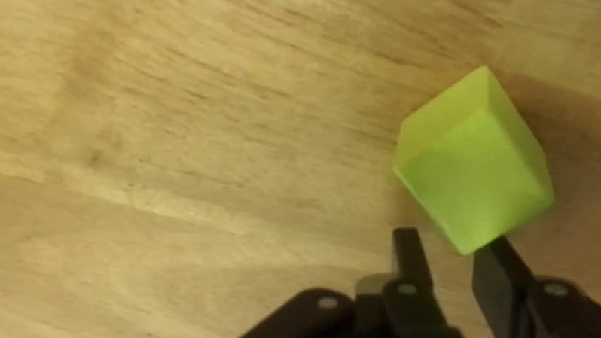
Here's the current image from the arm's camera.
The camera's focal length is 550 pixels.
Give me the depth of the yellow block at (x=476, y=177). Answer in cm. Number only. 12.8
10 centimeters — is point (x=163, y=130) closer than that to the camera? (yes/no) No
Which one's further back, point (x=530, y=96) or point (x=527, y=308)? point (x=530, y=96)
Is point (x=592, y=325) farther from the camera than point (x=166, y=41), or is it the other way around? point (x=166, y=41)
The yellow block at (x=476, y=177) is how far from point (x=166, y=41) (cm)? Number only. 9.2
